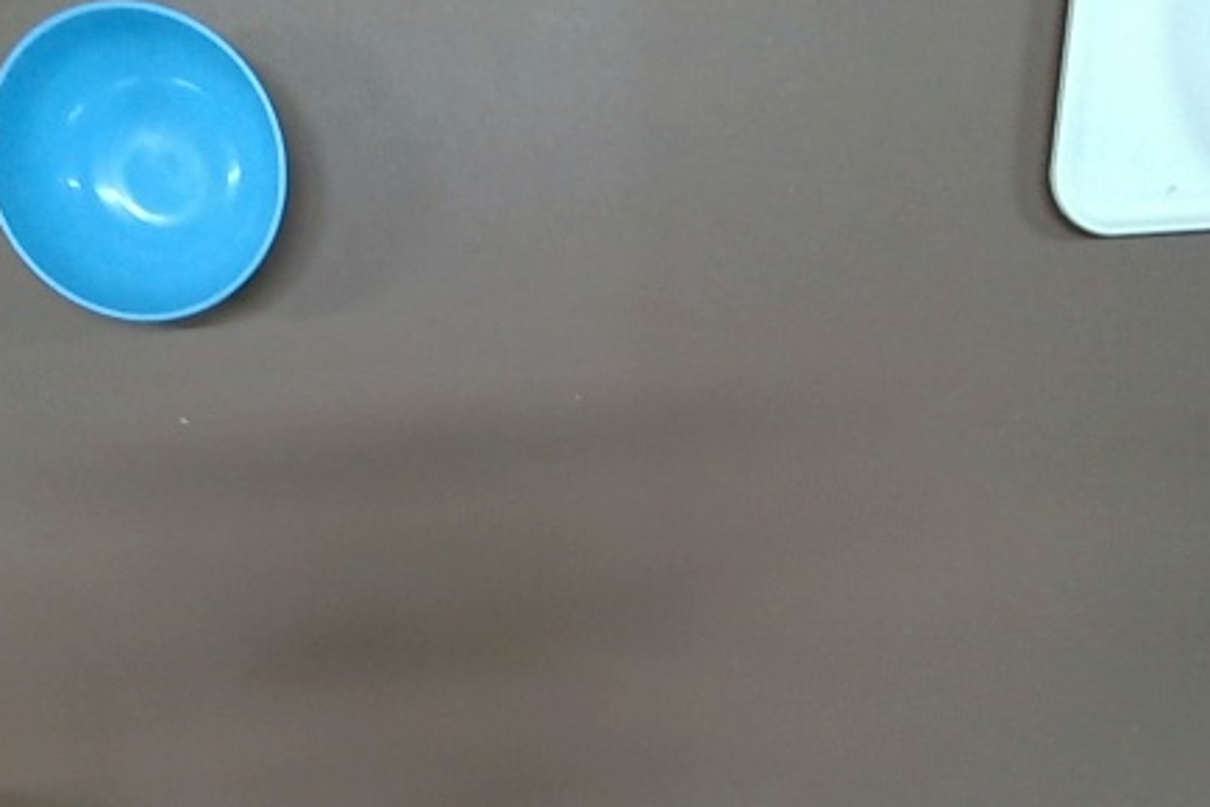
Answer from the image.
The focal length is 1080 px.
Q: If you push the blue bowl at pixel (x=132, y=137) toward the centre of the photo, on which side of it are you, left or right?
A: Left.
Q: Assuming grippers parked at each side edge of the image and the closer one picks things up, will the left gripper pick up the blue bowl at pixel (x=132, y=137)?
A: Yes.
